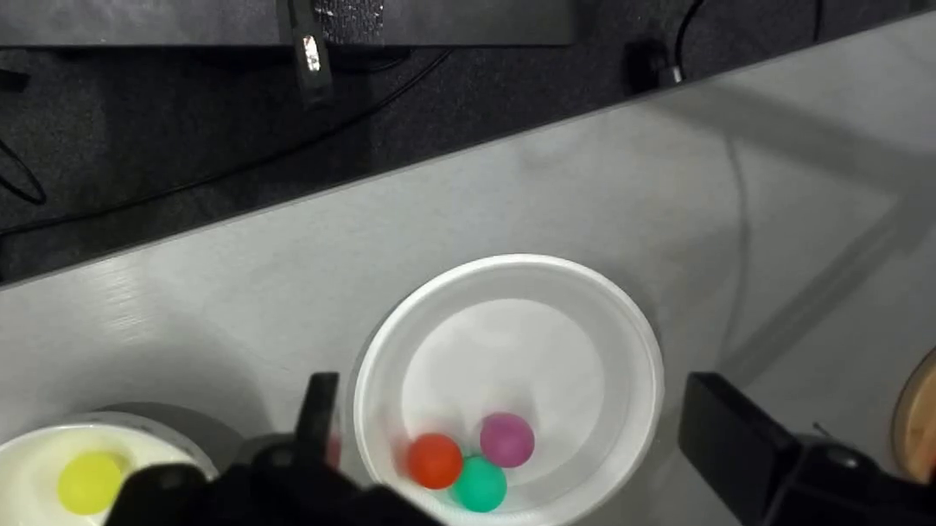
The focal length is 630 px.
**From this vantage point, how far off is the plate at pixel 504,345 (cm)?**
46.2 cm

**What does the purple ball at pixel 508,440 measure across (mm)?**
38 mm

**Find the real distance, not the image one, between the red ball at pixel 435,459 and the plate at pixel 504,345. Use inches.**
3.8 in

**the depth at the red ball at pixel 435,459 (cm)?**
44.8 cm

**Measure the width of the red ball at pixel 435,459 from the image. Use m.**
0.043 m

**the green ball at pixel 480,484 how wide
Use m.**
0.035 m

